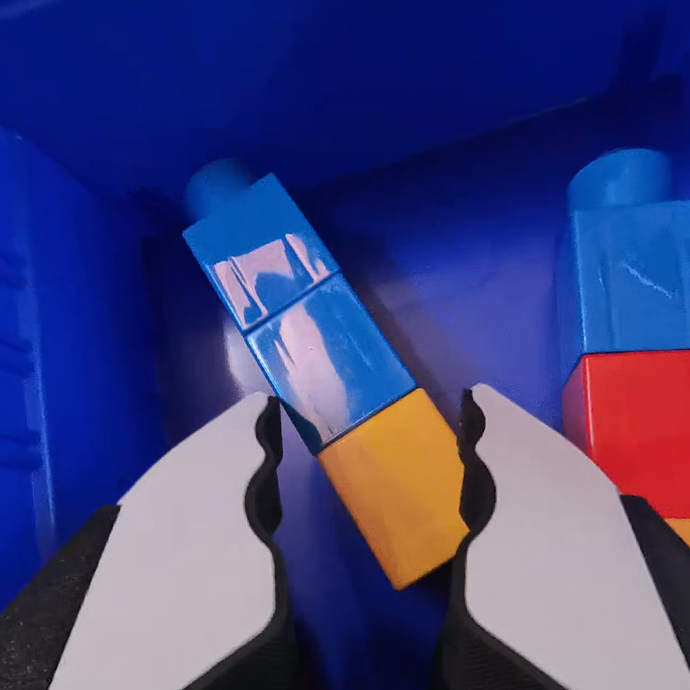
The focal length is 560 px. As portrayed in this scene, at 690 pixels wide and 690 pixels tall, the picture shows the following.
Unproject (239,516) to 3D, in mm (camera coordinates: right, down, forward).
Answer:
(-17, 28, 86)

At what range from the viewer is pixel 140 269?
0.20 meters

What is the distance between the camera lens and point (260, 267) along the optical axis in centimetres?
15.8

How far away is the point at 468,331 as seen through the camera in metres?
0.17

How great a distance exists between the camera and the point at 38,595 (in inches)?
2.92

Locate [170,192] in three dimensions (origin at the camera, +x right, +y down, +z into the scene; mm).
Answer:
(-56, -47, 195)

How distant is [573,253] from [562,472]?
0.206 feet

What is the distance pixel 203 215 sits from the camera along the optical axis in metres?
0.18

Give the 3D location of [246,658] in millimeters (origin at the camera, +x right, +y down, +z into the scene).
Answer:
(-12, 38, 63)

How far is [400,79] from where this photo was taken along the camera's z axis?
0.564ft

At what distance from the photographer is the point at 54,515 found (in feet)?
0.41

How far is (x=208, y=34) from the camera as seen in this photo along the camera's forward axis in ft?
0.50

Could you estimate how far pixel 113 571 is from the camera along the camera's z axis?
7.8 centimetres
